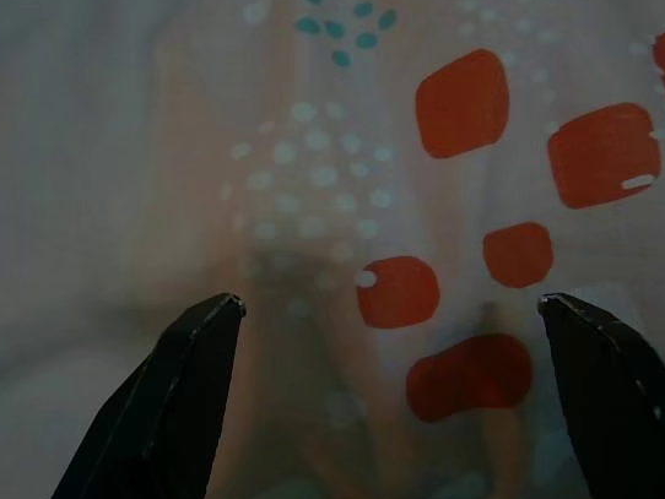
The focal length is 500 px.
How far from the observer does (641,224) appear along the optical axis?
0.128 metres

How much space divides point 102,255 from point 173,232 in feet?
0.070

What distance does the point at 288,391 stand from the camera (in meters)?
0.137

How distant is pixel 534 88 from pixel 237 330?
0.105 metres

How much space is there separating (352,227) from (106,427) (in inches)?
3.26

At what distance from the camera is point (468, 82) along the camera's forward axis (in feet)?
0.475

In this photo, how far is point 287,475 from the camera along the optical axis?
0.137m

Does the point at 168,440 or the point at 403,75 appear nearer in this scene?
the point at 168,440

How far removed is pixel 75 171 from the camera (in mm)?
151

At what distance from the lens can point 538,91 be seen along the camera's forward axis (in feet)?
0.460

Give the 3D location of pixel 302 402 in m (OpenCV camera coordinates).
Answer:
(-0.008, 0.042, 0.136)

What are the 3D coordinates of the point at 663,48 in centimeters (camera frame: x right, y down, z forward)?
(9.7, -5.9, 14.2)

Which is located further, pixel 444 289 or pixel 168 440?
pixel 444 289

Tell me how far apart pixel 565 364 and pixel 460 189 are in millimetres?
58

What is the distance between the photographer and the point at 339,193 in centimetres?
14.0

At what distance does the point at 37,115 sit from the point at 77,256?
46 mm

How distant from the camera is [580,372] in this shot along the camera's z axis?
0.295ft

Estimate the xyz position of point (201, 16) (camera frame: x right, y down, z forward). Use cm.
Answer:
(-4.1, -7.4, 16.1)

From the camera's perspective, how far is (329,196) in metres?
0.140

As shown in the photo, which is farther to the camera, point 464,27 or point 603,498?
point 464,27

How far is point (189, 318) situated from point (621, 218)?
111mm
